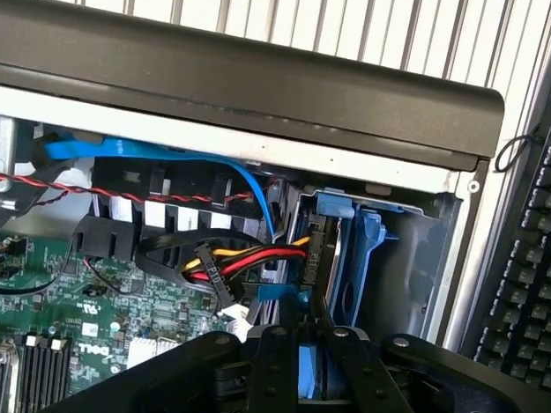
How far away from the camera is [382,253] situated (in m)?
0.217

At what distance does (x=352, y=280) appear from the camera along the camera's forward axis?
201 millimetres

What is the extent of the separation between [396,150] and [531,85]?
263 mm

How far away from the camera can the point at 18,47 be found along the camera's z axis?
0.132 m

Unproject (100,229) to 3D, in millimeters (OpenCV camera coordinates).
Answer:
(-111, 15, 219)

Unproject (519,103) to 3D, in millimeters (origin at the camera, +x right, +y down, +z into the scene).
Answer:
(223, -94, 314)

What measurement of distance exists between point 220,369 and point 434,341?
10.8cm

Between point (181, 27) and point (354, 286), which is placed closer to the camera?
point (181, 27)

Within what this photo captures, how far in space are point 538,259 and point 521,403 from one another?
0.919 ft

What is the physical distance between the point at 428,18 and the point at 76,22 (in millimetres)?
287

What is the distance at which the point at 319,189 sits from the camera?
16.0 cm

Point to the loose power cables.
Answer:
(251, 258)

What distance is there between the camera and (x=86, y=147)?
15.1 centimetres

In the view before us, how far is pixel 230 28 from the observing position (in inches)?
11.87

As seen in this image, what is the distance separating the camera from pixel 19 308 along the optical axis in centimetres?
30.0

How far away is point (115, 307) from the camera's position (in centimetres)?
30.4

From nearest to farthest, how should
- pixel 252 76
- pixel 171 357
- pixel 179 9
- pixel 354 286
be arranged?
pixel 171 357, pixel 252 76, pixel 354 286, pixel 179 9
